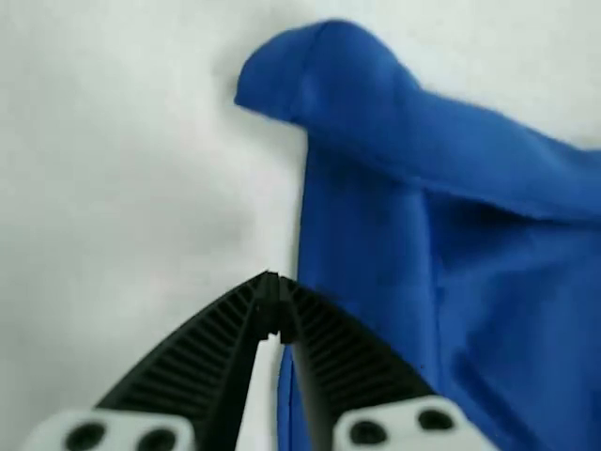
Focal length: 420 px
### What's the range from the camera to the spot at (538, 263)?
143 mm

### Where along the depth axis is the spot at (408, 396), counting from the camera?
83 mm

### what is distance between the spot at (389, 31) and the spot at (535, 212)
72 mm

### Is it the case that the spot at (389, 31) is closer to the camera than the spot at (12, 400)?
yes

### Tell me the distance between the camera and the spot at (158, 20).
124 mm

